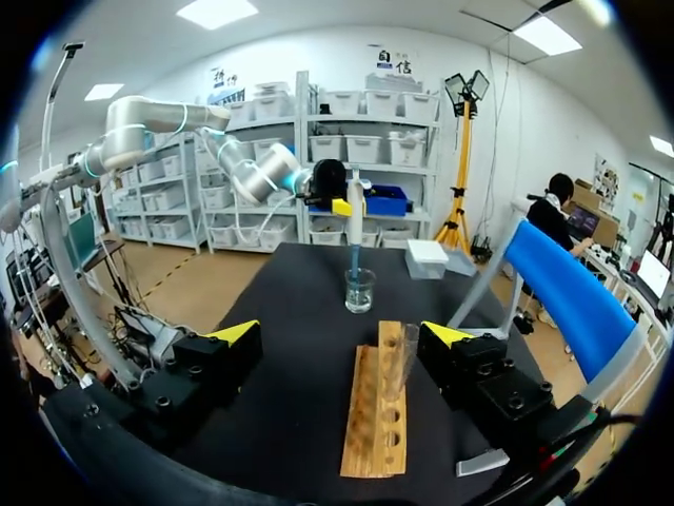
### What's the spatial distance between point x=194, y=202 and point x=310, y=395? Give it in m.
approximately 2.74 meters

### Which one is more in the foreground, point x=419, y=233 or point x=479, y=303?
point x=479, y=303

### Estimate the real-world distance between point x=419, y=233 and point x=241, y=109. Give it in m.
approximately 2.24 meters

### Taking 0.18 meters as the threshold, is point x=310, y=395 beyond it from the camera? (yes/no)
yes

